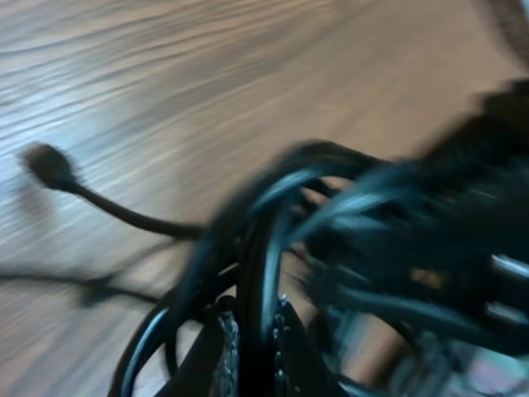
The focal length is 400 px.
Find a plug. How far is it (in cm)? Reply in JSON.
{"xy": [48, 164], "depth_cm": 24.7}
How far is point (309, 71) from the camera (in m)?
0.375
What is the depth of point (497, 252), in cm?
11.2
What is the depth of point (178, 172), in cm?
29.1
